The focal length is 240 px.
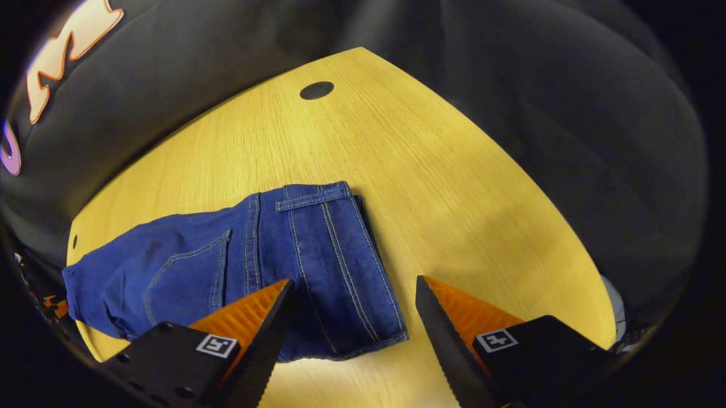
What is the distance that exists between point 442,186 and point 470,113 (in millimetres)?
539

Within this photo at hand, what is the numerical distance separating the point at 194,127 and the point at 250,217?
13.87 inches

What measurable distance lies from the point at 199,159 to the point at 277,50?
28.1 cm

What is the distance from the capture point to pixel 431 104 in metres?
0.28

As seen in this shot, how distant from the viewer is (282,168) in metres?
0.27

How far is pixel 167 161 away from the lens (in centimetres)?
33.4

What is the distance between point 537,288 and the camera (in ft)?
0.48

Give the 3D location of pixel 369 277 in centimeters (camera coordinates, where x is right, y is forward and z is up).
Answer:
(0.5, 16.2, -6.0)

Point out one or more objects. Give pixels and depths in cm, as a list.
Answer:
- table (473, 211): 19.4 cm
- jeans (250, 262): 16.7 cm

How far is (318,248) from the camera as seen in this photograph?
173 millimetres

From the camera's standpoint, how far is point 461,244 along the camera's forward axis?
7.13 inches

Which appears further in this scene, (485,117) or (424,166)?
(485,117)

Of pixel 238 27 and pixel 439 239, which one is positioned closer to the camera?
pixel 439 239

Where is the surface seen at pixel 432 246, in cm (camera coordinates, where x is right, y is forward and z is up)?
(5.6, 18.5, -4.0)

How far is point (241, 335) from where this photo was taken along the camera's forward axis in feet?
0.26

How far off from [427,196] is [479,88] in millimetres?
525

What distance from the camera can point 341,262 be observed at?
168mm

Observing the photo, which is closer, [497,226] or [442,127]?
[497,226]
